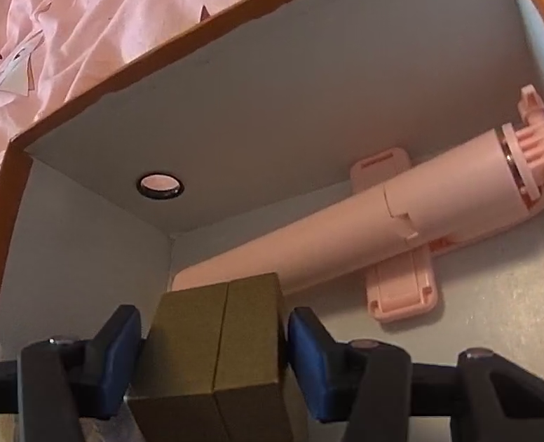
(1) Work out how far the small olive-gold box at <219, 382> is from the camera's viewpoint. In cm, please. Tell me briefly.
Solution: Around 11.8 centimetres.
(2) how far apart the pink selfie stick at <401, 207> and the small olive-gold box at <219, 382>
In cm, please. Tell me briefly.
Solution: Approximately 9.9 centimetres.
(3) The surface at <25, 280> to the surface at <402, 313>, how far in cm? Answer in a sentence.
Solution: That's roughly 15.7 centimetres.
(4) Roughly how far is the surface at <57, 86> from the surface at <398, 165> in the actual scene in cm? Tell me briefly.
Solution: Estimated: 28.4 centimetres.
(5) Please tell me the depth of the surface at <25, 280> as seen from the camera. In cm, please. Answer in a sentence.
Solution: Its depth is about 20.8 centimetres.
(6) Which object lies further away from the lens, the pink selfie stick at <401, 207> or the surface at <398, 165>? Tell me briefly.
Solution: The surface at <398, 165>, I'd say.
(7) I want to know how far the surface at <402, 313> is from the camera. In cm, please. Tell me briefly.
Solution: 20.2 centimetres or so.
